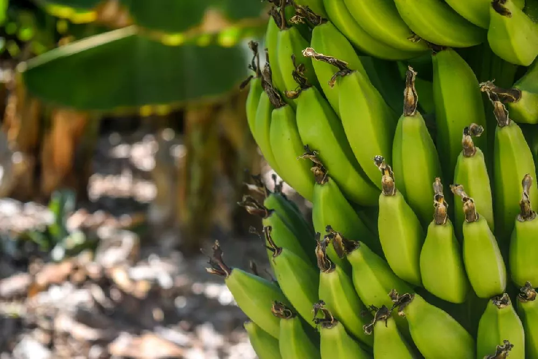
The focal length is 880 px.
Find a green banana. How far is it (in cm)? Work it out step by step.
Location: (415, 156)
Edge pixels: (408, 67), (423, 226)
Span in pixels = √((423 - 408)² + (226 - 67)²) = 160 px
Real span ≈ 12.0 cm
Depth = focal length × real span / span in pixels = 880 × 12.0 / 160 = 66.0 cm
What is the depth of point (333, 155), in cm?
69.6
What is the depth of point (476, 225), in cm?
64.1
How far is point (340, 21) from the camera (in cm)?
69.4
